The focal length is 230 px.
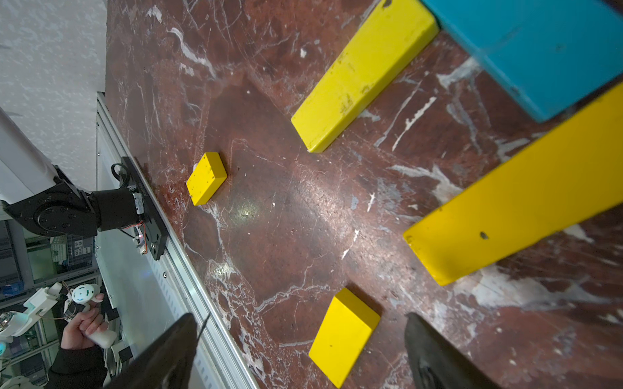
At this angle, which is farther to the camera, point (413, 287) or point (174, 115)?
point (174, 115)

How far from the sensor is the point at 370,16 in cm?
12.2

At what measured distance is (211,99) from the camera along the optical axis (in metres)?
0.239

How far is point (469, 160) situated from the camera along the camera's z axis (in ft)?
0.387

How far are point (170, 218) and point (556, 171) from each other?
401 mm

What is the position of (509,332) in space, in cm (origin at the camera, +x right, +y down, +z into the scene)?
(9.6, 6.3, 11.8)

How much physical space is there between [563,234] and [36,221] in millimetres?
498

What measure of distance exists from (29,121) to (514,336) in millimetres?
809

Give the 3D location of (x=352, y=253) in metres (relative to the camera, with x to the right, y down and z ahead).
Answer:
(0.028, 0.038, 0.163)

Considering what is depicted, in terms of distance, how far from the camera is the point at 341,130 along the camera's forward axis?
5.96 inches

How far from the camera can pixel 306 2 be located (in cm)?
15.9

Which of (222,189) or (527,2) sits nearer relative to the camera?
(527,2)

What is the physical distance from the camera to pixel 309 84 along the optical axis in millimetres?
166

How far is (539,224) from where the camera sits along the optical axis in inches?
3.77

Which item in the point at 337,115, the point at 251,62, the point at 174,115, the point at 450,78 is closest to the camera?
the point at 450,78

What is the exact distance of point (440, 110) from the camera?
0.122 meters

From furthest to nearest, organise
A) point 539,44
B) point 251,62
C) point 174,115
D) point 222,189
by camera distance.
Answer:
1. point 174,115
2. point 222,189
3. point 251,62
4. point 539,44

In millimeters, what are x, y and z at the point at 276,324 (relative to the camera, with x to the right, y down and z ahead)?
(-34, 118, 221)

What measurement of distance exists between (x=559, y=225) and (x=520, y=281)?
0.033 m

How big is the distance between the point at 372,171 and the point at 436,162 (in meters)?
0.035

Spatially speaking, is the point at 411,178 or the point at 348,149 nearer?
the point at 411,178

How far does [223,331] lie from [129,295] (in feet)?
1.397

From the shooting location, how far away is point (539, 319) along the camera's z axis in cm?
11.1
